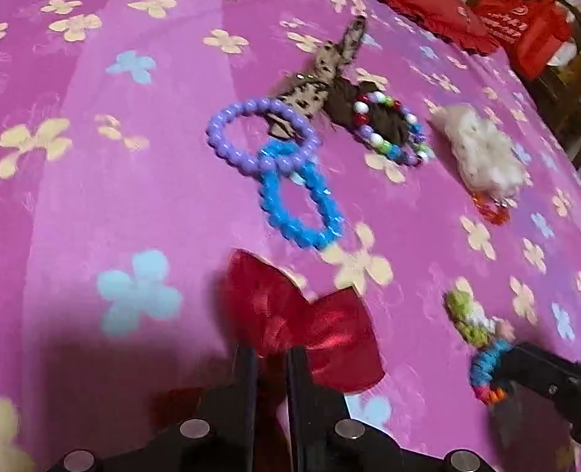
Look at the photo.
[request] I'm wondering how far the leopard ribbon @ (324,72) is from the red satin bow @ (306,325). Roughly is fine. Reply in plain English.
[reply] Estimated: 215mm.
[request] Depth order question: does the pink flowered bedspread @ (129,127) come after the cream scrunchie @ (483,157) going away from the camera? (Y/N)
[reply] N.
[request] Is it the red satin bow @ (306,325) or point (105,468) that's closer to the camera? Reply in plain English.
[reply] Point (105,468).
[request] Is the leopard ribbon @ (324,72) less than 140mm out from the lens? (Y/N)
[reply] N.
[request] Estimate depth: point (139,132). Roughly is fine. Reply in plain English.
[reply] It's roughly 198mm from the lens.
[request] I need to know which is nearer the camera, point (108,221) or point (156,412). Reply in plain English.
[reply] The nearer one is point (156,412).
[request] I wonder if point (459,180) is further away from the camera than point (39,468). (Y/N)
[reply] Y.
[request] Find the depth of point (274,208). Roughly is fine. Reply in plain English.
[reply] Somewhere near 198mm.
